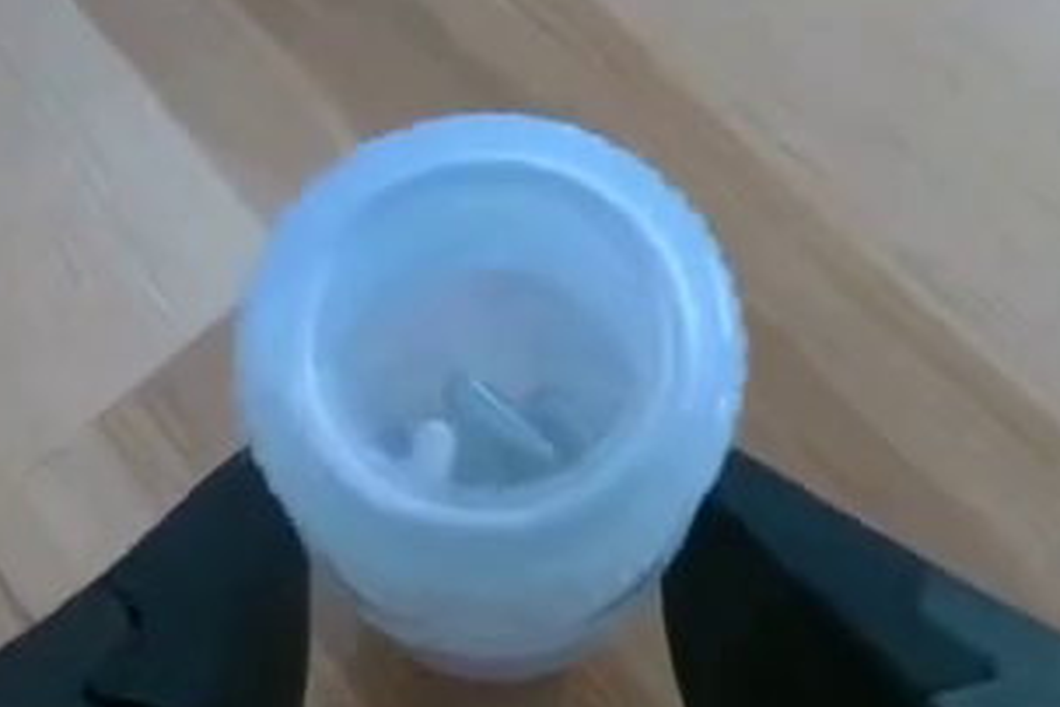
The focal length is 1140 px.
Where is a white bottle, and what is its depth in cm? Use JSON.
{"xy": [491, 337], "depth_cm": 8.0}
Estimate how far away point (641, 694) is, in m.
0.116
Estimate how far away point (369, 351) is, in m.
0.079
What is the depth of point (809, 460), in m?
0.121
